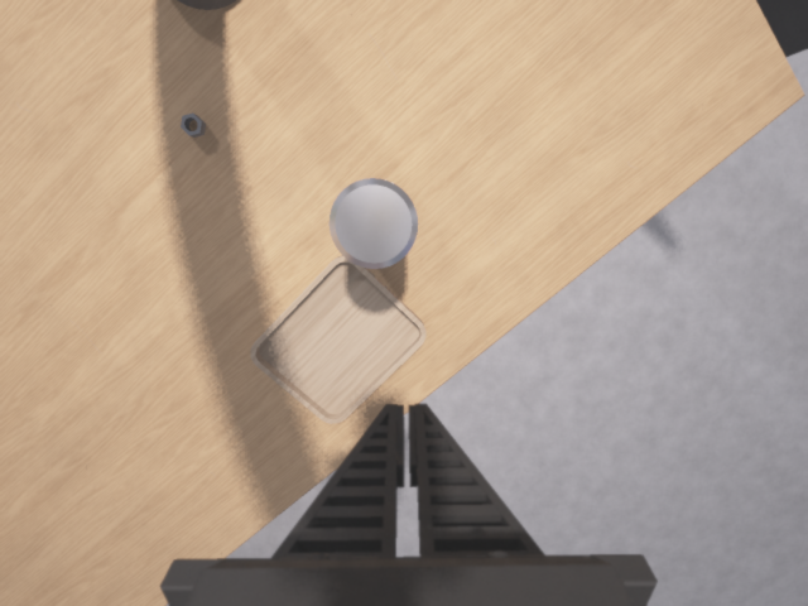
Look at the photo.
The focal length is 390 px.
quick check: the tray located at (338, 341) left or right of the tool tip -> left
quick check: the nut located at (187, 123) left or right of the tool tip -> left
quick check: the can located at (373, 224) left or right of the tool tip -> left
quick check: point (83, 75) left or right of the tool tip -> left
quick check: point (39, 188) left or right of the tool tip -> left
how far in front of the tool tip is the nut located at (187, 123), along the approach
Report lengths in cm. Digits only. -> 25.7
